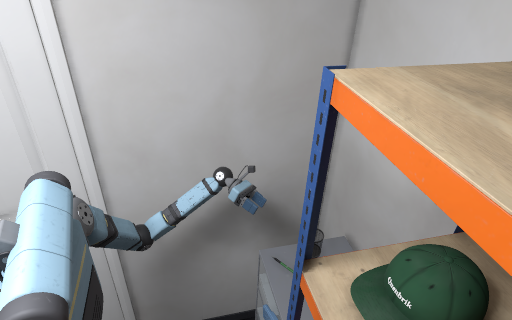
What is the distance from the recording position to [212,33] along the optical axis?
3.755 ft

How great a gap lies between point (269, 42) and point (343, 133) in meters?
0.498

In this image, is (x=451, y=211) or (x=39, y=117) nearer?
(x=451, y=211)

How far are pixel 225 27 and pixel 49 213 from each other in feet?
2.647

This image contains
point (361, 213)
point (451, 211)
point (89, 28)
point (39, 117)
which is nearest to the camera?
point (451, 211)

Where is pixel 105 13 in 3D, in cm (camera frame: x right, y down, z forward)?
(-46.2, -45.0, 103.8)

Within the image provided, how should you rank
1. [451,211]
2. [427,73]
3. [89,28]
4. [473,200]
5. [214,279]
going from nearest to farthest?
[473,200]
[451,211]
[427,73]
[89,28]
[214,279]

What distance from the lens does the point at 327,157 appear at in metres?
0.602

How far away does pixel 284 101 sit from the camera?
4.428 feet

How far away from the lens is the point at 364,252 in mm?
764

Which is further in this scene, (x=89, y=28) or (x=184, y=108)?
(x=184, y=108)

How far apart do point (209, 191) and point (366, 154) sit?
1.982 ft

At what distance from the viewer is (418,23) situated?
3.092 ft

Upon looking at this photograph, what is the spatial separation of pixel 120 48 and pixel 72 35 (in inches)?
5.51

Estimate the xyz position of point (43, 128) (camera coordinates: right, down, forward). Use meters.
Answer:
(-0.742, -0.110, 1.181)

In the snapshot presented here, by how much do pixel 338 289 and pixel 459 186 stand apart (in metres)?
0.461

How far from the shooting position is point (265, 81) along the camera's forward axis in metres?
1.284

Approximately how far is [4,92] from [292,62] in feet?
3.211

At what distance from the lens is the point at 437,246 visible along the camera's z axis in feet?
2.157

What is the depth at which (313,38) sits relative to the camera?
123.9 cm

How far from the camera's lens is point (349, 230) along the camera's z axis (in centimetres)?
146.5

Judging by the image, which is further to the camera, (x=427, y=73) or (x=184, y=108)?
(x=184, y=108)

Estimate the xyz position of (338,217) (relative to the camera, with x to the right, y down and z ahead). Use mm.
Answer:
(380, 265, 1558)
